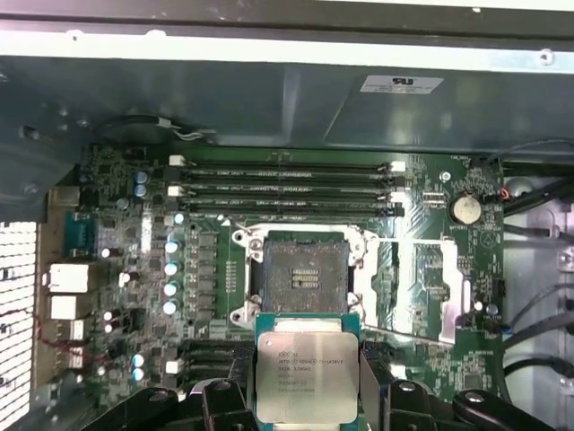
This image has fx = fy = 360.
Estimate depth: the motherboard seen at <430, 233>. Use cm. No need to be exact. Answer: 25 cm or so.
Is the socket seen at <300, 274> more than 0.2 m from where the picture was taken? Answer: yes
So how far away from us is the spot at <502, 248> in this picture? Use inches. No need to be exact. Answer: The depth is 10 in.
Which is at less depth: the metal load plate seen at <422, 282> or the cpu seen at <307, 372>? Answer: The cpu is closer to the camera.
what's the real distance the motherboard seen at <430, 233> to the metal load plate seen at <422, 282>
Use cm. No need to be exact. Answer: I get 4 cm.
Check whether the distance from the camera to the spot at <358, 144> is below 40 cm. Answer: yes
